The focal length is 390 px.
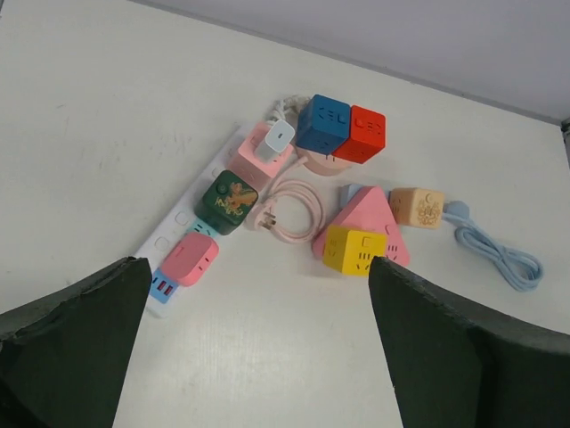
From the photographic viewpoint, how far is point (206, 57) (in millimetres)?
627

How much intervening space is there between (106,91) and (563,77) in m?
0.817

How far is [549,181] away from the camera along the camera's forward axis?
2.631ft

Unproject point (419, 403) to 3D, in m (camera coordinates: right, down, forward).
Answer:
(0.035, 0.050, 0.104)

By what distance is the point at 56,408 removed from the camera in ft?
0.266

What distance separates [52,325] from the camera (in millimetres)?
80

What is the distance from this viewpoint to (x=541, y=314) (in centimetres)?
68.8

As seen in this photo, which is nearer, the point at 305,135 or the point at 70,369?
the point at 70,369

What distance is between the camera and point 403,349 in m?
0.114

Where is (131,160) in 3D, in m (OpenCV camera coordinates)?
(-0.217, -0.075, 0.533)

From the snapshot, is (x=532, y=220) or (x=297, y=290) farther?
(x=532, y=220)

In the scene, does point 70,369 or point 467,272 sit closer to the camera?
point 70,369

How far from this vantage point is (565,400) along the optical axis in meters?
0.056

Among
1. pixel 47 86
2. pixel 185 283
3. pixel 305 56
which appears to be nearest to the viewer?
pixel 185 283

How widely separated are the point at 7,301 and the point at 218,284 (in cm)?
25.3

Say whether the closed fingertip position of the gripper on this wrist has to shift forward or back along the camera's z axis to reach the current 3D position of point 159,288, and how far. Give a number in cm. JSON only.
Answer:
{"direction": "forward", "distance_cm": 32.5}

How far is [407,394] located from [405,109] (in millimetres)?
695

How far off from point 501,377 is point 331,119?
1.697 ft

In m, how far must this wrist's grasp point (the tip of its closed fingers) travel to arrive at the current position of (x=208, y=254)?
0.319

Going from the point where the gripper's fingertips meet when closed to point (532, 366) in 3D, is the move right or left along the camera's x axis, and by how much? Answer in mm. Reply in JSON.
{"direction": "right", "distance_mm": 49}

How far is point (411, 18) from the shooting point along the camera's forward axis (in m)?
0.653

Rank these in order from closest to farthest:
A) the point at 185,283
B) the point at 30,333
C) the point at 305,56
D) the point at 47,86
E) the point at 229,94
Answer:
the point at 30,333 < the point at 185,283 < the point at 47,86 < the point at 229,94 < the point at 305,56

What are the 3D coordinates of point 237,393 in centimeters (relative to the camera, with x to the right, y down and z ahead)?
(-6.1, 22.9, 48.6)

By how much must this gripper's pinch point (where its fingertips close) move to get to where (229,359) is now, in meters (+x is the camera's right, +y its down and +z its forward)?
(-0.062, 0.169, 0.346)

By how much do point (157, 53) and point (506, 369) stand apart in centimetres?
64.7

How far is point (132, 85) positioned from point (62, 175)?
0.567ft

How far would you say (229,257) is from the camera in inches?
21.10
